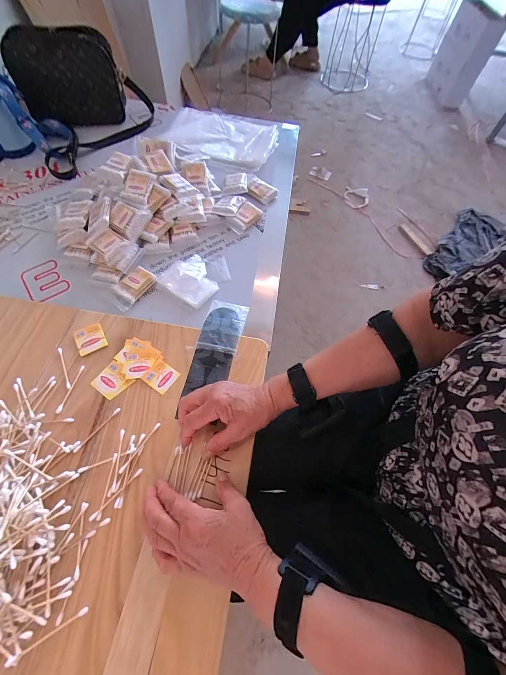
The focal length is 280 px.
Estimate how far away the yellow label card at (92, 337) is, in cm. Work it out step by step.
Endpoints: (76, 345), (104, 333)
True span ≈ 4.8 cm
Span in pixels = √((104 − 76)² + (345 − 333)²) = 30 px
Depth = focal length × true span / span in pixels = 280 × 4.8 / 30 = 44.8 cm
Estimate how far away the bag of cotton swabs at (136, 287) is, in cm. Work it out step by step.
Endpoints: (119, 298), (149, 271)
True span ≈ 7.8 cm
Span in pixels = √((149 − 119)² + (298 − 271)²) = 40 px
Depth = focal length × true span / span in pixels = 280 × 7.8 / 40 = 54.6 cm
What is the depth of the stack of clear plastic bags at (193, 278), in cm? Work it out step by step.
Endpoints: (179, 299), (224, 258)
True span ≈ 12.5 cm
Span in pixels = √((224 − 179)² + (299 − 258)²) = 61 px
Depth = focal length × true span / span in pixels = 280 × 12.5 / 61 = 57.4 cm
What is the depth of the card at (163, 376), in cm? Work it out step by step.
Endpoints: (169, 365), (151, 388)
True span ≈ 4.4 cm
Span in pixels = √((169 − 151)² + (388 − 365)²) = 29 px
Depth = focal length × true span / span in pixels = 280 × 4.4 / 29 = 42.5 cm
